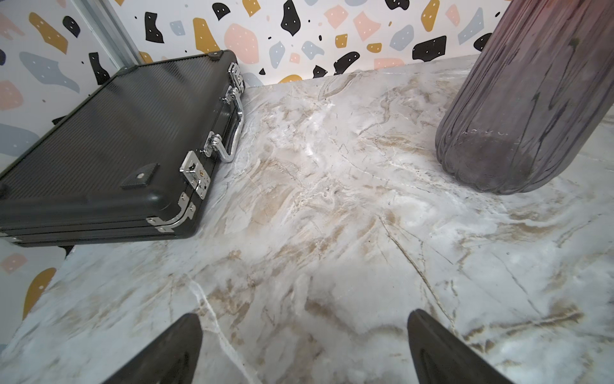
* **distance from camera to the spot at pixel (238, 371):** 14.9 centimetres
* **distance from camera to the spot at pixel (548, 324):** 14.2 centimetres
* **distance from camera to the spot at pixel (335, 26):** 36.1 centimetres
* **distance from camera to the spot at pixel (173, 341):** 7.6 centimetres
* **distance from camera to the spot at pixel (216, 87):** 28.6 centimetres
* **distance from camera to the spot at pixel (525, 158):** 17.2 centimetres
